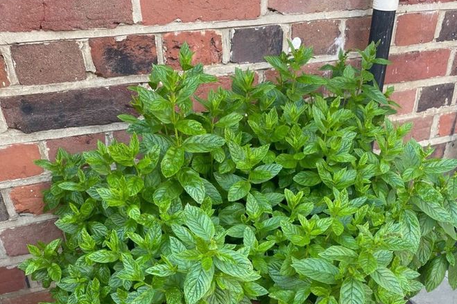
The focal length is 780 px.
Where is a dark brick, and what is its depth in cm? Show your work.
Location: (48, 62)
Edge pixels: (14, 62), (83, 62)
Apparent span = 83 − 14 = 69 px
True span ≈ 11.1 cm
Distance from the camera = focal length × true span ÷ apparent span = 780 × 11.1 ÷ 69 = 125.5 cm
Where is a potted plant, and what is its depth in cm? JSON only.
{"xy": [246, 239], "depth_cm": 111.1}
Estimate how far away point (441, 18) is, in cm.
151.3
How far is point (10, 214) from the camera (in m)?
1.37
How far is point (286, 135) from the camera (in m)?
1.21
